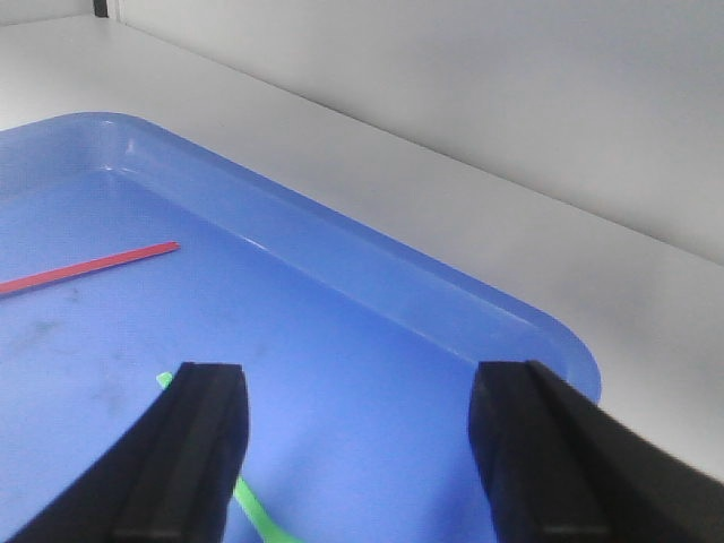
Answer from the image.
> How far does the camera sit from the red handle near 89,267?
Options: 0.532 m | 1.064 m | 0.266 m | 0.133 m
0.266 m
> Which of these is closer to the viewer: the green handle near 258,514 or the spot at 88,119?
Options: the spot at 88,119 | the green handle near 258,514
the green handle near 258,514
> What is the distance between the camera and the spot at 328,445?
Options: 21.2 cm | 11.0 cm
21.2 cm
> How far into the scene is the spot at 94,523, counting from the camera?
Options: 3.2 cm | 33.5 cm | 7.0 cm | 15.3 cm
7.0 cm
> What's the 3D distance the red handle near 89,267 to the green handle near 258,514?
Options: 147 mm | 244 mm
147 mm
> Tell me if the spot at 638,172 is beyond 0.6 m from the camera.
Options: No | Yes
No
